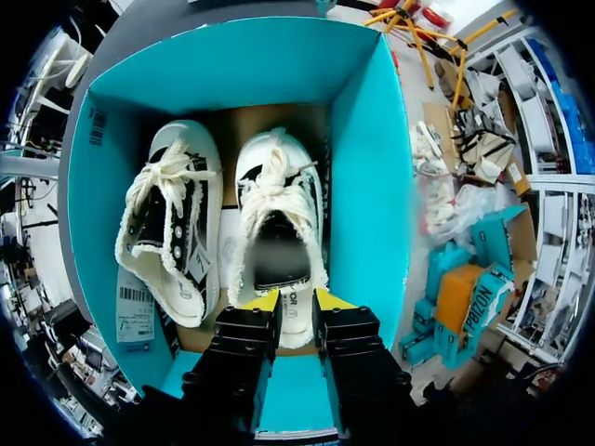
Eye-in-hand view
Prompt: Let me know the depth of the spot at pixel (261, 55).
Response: 13 centimetres

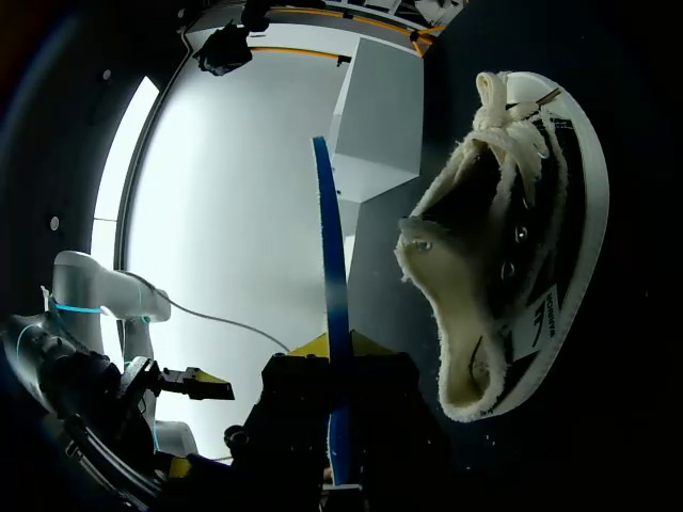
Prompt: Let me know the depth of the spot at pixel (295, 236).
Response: 153 centimetres

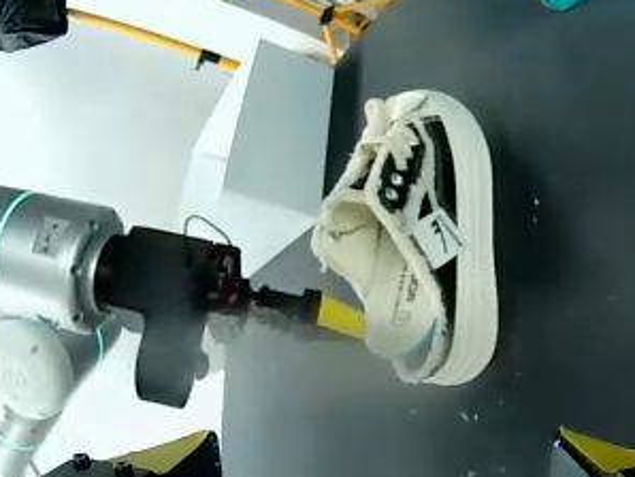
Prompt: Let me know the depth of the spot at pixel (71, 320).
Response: 28 centimetres

